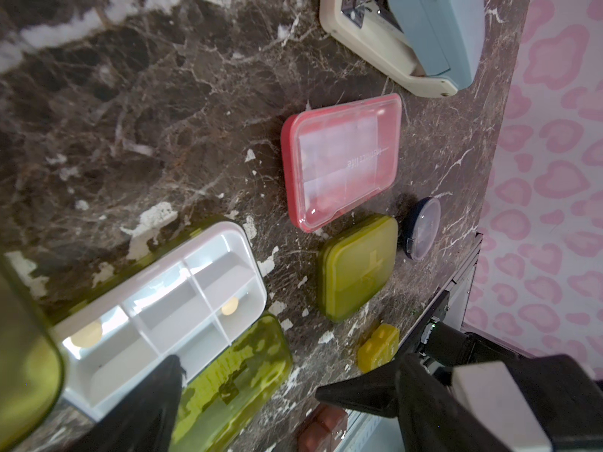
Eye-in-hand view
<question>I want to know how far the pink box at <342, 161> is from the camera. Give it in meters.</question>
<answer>0.160 meters.</answer>
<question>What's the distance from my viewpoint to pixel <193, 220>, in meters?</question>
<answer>0.127 meters.</answer>
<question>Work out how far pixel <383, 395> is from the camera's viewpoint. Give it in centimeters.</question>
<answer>21.1 centimeters.</answer>
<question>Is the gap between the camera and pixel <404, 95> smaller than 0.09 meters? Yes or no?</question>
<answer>No.</answer>
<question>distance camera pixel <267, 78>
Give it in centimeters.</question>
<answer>13.5 centimeters.</answer>
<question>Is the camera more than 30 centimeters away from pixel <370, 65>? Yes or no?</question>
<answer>No.</answer>
